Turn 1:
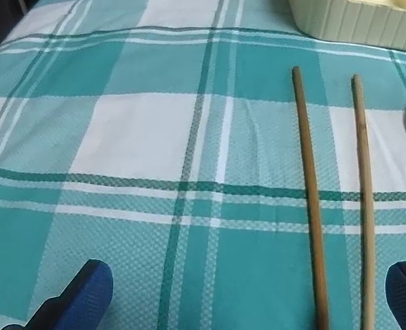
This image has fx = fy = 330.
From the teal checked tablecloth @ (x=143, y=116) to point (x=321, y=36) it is 18.0 cm.
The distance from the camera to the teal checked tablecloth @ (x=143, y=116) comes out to 23.1 cm.
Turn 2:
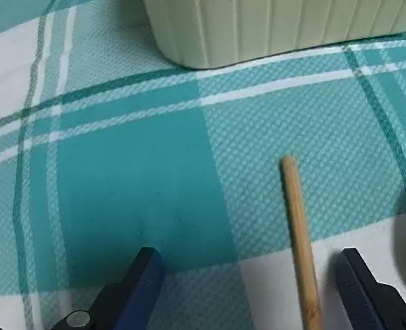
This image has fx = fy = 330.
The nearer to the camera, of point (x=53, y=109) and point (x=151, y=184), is point (x=151, y=184).
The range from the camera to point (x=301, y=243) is 11.6 cm.
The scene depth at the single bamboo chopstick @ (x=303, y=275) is 11.1 cm.
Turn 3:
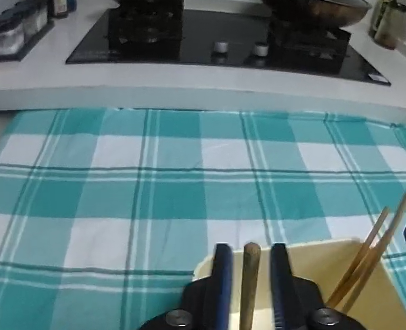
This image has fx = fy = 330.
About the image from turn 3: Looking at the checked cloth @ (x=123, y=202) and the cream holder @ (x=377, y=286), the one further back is the checked cloth.
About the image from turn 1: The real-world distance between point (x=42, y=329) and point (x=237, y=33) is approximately 28.1 cm.
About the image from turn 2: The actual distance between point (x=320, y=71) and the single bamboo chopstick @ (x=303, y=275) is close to 9.6 cm.
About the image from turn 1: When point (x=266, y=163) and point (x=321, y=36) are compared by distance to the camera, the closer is point (x=266, y=163).
